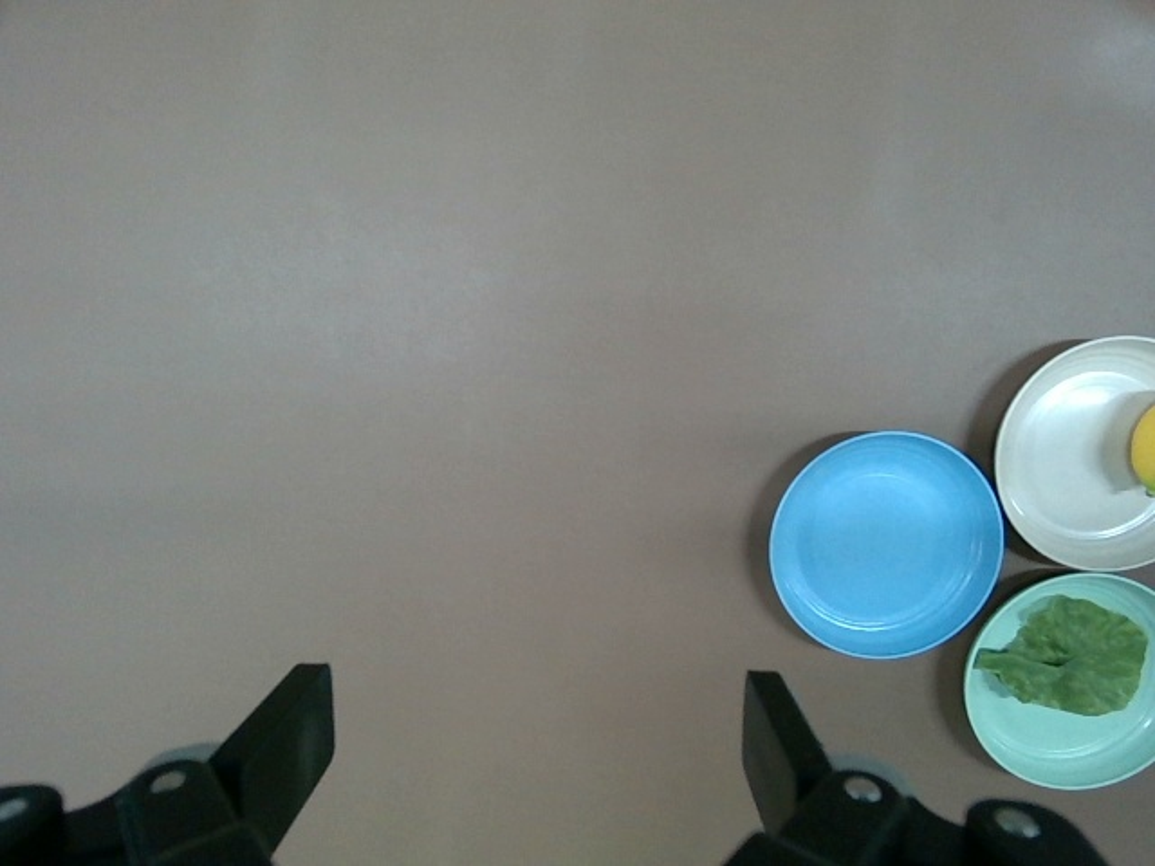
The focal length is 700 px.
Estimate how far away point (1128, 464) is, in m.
0.587
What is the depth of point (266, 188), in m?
0.581
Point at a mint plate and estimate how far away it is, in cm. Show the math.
Position in the image: (1047, 758)
Edge pixels: (1059, 578), (1059, 789)
Size in the image = 789 − 578 = 211 px
True size ≈ 18.9 cm
Distance from the camera = focal length × true size ÷ size in the image = 700 × 18.9 ÷ 211 = 62.7 cm
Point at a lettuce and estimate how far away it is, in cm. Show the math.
Position in the image: (1069, 655)
Edge pixels: (1049, 707), (1073, 599)
Size in the image = √((1073 − 1049)² + (707 − 599)²) = 111 px
True size ≈ 9.7 cm
Distance from the camera = focal length × true size ÷ size in the image = 700 × 9.7 ÷ 111 = 61.2 cm
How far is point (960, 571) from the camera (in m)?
0.595
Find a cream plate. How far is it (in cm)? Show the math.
Position in the image: (1065, 453)
Edge pixels: (1073, 349), (1073, 567)
Size in the image = 567 − 349 = 218 px
True size ≈ 18.4 cm
Distance from the camera = focal length × true size ÷ size in the image = 700 × 18.4 ÷ 218 = 59.1 cm
